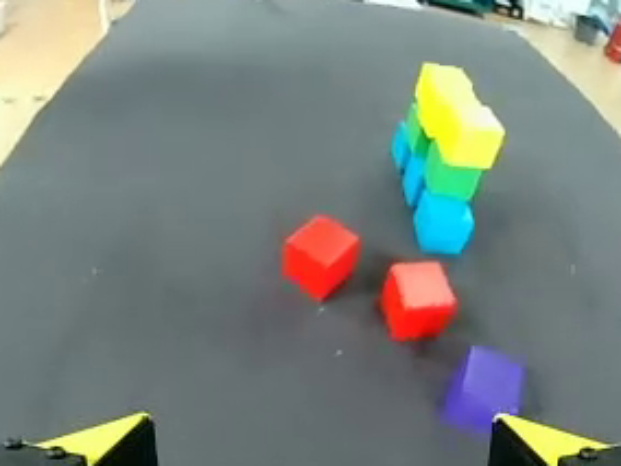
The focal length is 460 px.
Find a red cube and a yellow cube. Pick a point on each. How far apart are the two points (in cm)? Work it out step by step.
Red cube: pixel (318, 252), depth: about 24.9 cm
Yellow cube: pixel (473, 134), depth: about 26.1 cm
Difference across the image: about 11.5 cm
Depth difference = 26.1 - 24.9 = 1.2 cm
Distance = sqrt(difference across the image^2 + depth difference^2) = sqrt(11.5^2 + 1.2^2) = 11.6 cm
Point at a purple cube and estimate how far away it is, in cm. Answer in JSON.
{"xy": [488, 383], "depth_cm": 20.5}
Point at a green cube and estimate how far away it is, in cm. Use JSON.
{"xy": [453, 182], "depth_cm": 28.5}
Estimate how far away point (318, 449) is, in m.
0.20
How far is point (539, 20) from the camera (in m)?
4.02
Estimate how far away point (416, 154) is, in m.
0.33
